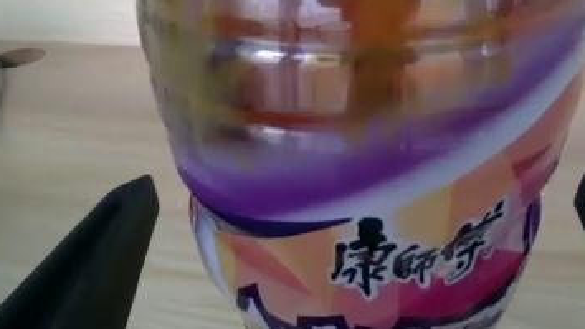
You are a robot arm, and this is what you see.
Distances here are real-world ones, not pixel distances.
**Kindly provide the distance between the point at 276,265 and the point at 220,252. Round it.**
1 cm.

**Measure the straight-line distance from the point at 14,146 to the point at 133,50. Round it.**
16 cm.

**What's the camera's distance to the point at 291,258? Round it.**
7 cm.

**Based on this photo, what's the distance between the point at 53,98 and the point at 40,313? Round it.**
41 cm.

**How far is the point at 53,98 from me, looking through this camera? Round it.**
45 cm.

